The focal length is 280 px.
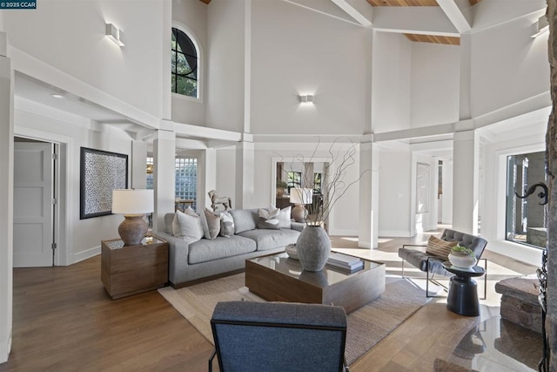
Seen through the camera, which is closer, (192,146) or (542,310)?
(542,310)

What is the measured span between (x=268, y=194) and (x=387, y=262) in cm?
326

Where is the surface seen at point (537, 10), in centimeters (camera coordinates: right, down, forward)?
(346, -234, 367)

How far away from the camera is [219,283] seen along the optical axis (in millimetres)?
3730

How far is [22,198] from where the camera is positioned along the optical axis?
4301 millimetres

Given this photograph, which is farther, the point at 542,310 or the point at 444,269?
the point at 444,269

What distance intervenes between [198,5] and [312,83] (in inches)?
148

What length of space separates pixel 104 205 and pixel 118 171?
2.38 feet

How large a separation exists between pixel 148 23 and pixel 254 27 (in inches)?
104

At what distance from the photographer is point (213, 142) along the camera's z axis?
6.83 meters

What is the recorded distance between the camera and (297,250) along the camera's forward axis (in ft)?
10.4

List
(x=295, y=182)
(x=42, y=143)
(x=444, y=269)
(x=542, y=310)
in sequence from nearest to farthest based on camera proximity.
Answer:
1. (x=542, y=310)
2. (x=444, y=269)
3. (x=42, y=143)
4. (x=295, y=182)

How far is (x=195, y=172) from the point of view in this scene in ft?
28.4

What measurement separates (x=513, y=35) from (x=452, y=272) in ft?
11.9

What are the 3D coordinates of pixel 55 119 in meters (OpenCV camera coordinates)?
(-3.38, -1.00, 4.16)

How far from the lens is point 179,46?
6984mm

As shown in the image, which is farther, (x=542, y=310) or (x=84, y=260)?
(x=84, y=260)

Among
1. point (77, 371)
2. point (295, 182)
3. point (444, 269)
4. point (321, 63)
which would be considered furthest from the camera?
point (295, 182)

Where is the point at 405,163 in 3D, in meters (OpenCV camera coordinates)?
(3.28, -0.59, 7.12)

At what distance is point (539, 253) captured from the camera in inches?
185

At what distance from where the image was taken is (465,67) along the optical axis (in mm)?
4738

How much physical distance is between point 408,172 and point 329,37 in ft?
12.6

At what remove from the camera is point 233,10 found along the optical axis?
6.53 m
